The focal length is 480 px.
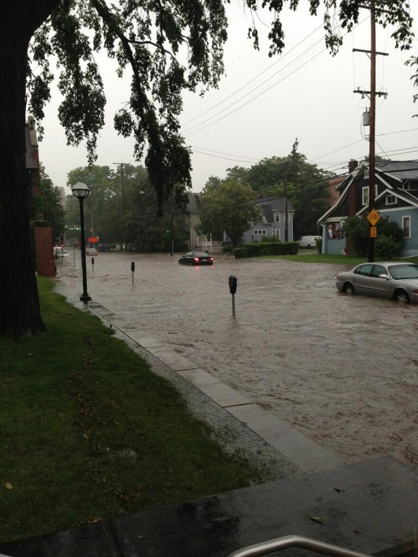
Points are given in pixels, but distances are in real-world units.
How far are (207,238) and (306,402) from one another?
69.5 metres

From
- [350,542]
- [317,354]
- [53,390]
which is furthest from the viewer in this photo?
[317,354]

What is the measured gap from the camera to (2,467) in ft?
13.3

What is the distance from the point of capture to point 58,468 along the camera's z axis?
13.4 ft

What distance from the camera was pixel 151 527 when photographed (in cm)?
334

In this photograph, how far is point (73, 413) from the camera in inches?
208

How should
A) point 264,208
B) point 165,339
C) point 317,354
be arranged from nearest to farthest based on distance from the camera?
point 317,354, point 165,339, point 264,208

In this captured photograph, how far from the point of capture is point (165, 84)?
1225 cm

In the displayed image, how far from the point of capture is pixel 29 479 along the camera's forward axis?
3.87 m

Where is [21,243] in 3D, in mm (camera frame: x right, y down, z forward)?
(-3018, -565, 7746)

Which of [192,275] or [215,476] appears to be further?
[192,275]

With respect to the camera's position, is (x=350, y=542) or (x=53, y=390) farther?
(x=53, y=390)

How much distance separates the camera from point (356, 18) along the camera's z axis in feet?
28.0

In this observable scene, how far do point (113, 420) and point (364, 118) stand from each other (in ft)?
80.4

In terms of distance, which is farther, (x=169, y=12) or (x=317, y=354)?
(x=169, y=12)

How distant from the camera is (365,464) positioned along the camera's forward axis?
452cm

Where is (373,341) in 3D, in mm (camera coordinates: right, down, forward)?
(3587, 1381, 10539)

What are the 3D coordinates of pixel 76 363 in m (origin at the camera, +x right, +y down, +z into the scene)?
(-1.97, 1.26, 7.17)

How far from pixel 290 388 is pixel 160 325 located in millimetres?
6439

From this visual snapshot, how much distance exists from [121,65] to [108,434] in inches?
437

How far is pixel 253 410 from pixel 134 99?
8771 mm

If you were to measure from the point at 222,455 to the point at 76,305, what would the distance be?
41.5 ft

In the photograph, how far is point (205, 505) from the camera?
3.64 metres
